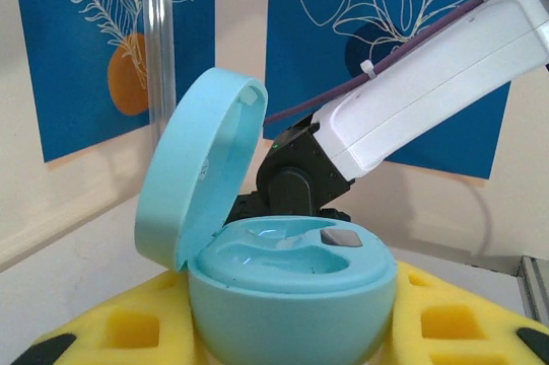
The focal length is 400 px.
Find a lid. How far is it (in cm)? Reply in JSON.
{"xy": [197, 155], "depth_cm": 6.7}
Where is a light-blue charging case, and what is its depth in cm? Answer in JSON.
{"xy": [291, 305], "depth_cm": 6.0}
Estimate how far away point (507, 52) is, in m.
0.263
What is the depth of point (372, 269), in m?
0.068
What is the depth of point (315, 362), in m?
0.063
